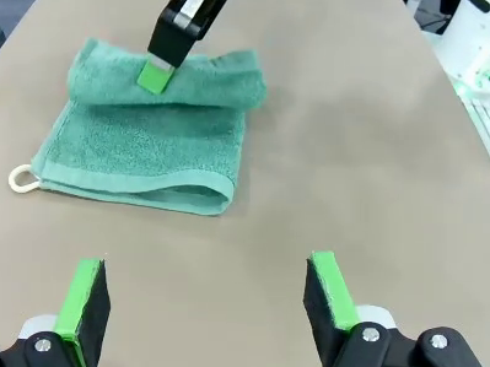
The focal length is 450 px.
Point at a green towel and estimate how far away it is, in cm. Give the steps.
Position in the image: (152, 119)
Edge pixels: (64, 109), (243, 135)
Size in the image = √((243 − 64)² + (135 − 109)²) = 181 px
True size ≈ 17.7 cm
Distance from the camera = focal length × true size / size in the image = 450 × 17.7 / 181 = 44.0 cm
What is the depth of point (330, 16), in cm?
64.2
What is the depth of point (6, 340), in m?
0.269
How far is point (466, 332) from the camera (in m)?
0.306
